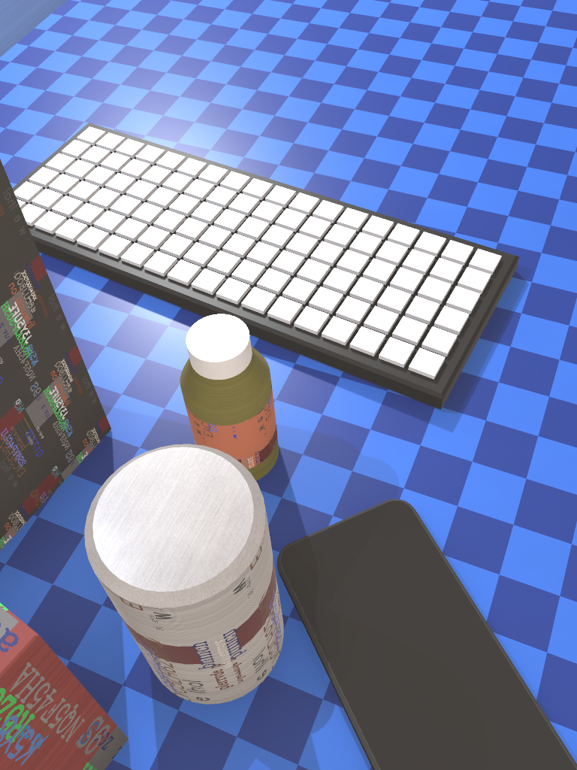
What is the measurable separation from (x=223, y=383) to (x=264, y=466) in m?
0.074

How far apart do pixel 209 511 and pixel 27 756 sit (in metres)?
0.107

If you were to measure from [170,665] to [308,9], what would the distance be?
0.644 meters

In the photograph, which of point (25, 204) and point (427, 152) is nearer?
point (25, 204)

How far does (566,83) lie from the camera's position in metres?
0.644

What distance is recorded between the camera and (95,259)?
0.522 m

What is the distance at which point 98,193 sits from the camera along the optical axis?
0.560 metres

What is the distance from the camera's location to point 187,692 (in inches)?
13.40

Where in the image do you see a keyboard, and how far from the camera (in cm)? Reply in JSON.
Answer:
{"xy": [269, 258], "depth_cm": 50.9}

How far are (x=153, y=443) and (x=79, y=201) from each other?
21.2 centimetres

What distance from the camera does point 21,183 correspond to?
0.577 m

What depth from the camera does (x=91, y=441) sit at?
43.8 centimetres

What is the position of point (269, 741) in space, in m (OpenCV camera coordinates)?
(-0.009, 0.158, 0.343)

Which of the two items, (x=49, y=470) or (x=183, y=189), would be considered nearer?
(x=49, y=470)

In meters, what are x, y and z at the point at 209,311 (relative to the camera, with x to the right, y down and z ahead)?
(-0.050, -0.047, 0.493)

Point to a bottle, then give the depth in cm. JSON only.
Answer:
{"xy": [230, 393], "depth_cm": 36.7}

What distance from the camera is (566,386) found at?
454 millimetres

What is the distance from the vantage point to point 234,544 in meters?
0.269

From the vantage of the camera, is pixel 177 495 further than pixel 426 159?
No
